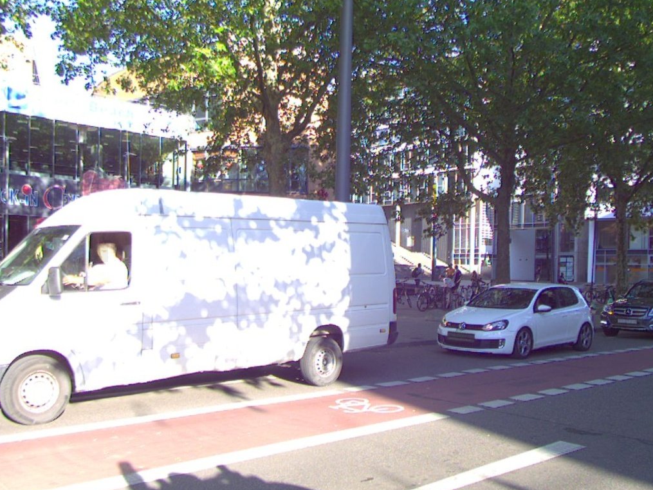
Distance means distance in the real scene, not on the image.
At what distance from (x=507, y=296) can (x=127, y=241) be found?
32.1 ft

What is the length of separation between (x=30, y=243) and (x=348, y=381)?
465 centimetres

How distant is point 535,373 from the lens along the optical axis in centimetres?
1029

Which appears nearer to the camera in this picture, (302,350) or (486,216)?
(302,350)

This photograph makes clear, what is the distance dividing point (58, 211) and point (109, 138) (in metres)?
41.9

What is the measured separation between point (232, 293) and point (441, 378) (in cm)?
352

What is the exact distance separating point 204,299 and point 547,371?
5901mm

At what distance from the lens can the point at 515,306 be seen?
1297cm

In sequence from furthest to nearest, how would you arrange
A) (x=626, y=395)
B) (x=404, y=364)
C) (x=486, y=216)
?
(x=486, y=216) → (x=404, y=364) → (x=626, y=395)

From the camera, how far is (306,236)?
887 centimetres

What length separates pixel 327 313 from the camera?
900 centimetres

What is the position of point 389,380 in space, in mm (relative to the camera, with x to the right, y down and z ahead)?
(899, 1894, 9273)

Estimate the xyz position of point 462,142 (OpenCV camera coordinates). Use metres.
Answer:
(5.79, -4.19, 28.14)

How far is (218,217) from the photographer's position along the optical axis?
792 centimetres

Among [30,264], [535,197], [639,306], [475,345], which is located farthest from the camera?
[535,197]

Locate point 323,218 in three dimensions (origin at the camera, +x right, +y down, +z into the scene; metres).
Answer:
(-0.04, -0.36, 9.15)

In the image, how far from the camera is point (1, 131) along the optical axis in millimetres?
37587

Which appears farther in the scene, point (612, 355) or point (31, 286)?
point (612, 355)

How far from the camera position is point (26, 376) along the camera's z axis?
615 cm

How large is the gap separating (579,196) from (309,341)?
104ft

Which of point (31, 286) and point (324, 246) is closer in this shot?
point (31, 286)

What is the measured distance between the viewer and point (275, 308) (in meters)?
8.33

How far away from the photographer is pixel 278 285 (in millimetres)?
8402
